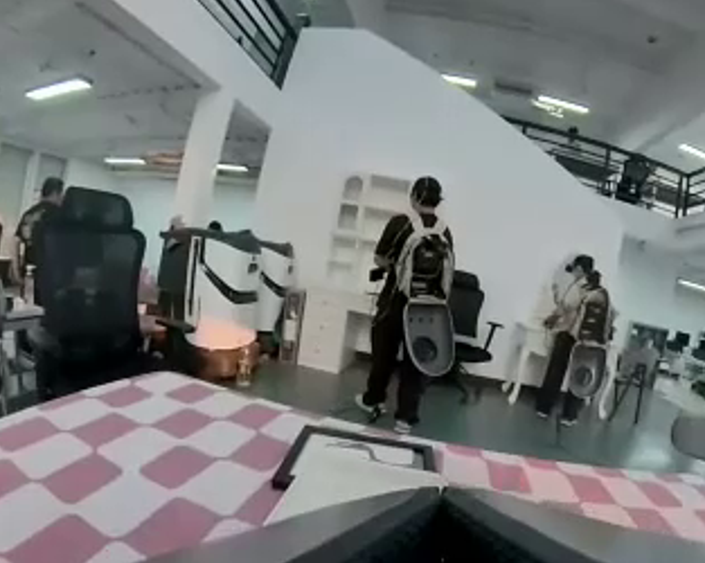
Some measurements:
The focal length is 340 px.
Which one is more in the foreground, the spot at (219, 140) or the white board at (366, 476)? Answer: The white board at (366, 476)
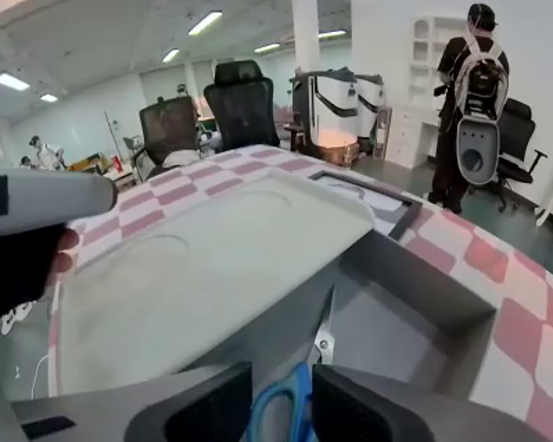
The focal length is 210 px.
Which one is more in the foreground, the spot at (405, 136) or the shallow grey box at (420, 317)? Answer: The shallow grey box at (420, 317)
